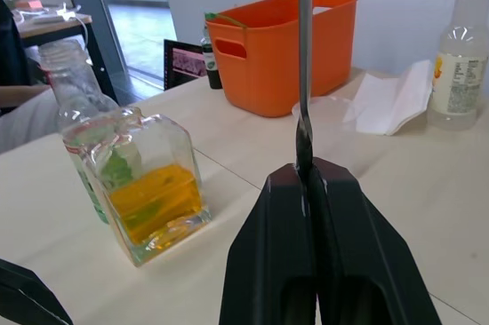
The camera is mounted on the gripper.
Query: Suppose the arm on whichever side of the frame is closer handles the liquid. Is that the left-side arm?
(a) no
(b) yes
Result: (b) yes
Query: Would the liquid be left of centre in a horizontally flipped copy of this image?
(a) yes
(b) no
Result: (b) no
